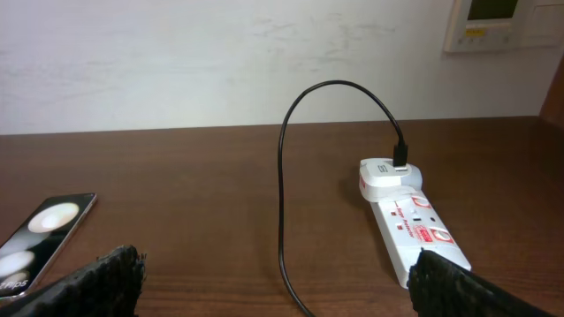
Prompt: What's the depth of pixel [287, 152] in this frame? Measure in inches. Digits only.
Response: 20.9

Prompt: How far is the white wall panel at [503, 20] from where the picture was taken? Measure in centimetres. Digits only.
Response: 51.6

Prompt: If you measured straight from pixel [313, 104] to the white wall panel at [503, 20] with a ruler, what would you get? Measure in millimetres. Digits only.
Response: 373

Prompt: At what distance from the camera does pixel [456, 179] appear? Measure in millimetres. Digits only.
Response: 436

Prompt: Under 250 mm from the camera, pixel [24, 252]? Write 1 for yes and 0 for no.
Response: 0

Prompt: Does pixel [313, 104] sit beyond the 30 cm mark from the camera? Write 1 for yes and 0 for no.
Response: 1

